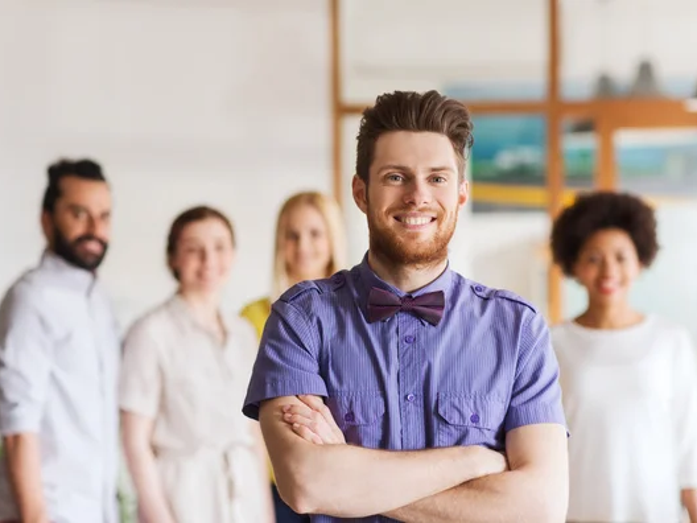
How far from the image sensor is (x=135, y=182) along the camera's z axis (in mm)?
6961

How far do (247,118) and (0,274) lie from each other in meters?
1.58

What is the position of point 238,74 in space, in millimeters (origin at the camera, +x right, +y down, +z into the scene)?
(-607, -1030, 7149)

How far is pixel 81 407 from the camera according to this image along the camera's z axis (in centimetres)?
473

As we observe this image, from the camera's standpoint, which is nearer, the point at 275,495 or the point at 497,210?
the point at 275,495

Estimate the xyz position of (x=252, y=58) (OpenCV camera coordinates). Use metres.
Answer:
(-0.53, -1.12, 7.16)

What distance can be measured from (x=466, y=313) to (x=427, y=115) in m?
0.40

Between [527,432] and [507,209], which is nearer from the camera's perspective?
[527,432]

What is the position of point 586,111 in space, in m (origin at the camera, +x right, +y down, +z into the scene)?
(1.37, -0.86, 7.42)

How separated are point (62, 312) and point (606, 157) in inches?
149

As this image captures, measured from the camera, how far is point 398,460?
241 cm

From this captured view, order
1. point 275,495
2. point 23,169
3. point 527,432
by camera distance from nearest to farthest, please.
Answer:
point 527,432 → point 275,495 → point 23,169

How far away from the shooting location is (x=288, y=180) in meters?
7.21

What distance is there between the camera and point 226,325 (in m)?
5.05

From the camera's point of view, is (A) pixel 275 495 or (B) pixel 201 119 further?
(B) pixel 201 119

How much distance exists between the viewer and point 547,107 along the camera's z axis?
7.41 metres

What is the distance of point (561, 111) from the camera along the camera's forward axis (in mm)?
7409

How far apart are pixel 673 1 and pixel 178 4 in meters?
2.82

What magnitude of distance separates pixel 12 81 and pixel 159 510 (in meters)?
2.85

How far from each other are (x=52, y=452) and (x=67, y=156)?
253 centimetres

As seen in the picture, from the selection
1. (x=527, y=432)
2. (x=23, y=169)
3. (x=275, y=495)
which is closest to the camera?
(x=527, y=432)

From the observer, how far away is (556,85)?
7390 millimetres

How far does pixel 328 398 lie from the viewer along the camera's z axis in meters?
2.49
